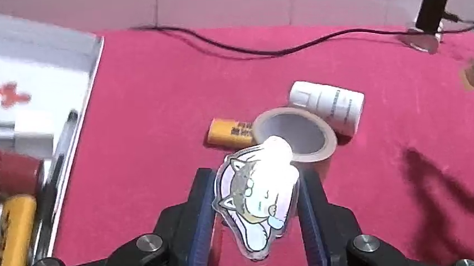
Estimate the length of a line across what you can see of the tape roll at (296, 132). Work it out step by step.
Real size: about 5.1 cm
Opposite edges: (259, 115), (333, 153)
Size in pixels = sqrt((333 - 259)^2 + (153 - 115)^2) = 83 px
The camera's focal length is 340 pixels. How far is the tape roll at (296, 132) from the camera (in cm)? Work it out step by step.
Distance from the camera = focal length * real size / size in pixels = 340 * 5.1 / 83 = 20.9 cm
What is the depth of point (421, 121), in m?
0.317
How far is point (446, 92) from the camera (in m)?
0.376
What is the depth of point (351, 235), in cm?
8.3
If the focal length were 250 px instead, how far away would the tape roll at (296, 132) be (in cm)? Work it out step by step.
Distance from the camera = focal length * real size / size in pixels = 250 * 5.1 / 83 = 15.4 cm
